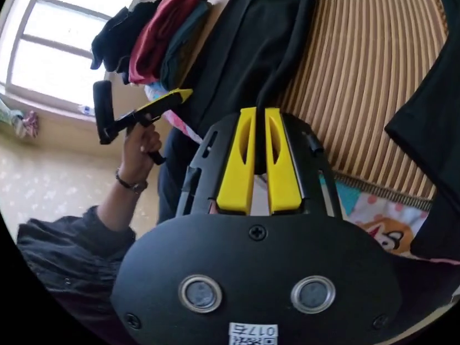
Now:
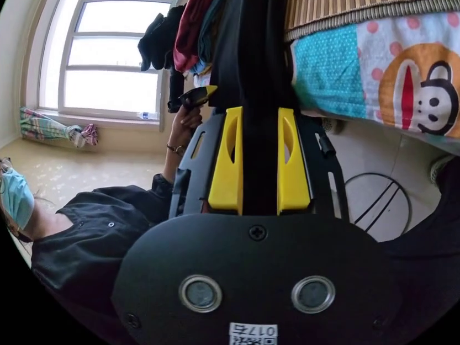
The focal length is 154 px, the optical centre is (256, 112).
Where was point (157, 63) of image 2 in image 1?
[109, 64]
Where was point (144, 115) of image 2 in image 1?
[86, 109]
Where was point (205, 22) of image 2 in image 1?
[174, 42]
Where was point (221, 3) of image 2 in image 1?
[198, 21]
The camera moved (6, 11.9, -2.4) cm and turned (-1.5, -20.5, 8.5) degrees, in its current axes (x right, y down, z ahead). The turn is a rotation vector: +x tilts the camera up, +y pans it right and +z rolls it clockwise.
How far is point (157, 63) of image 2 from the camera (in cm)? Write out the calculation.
In image 1: (109, 64)
Lens distortion: too large to triangulate
Depth ~ 65.0 cm
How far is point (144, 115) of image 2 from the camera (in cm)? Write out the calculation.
In image 1: (86, 109)
Lens distortion: too large to triangulate
Depth ~ 140.0 cm
